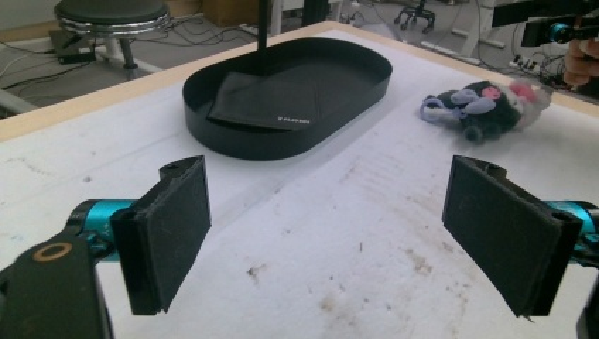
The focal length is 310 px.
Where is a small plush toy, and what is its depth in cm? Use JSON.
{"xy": [493, 109], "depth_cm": 32.3}
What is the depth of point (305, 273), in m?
0.201
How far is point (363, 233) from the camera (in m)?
0.230
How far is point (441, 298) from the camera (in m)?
0.198
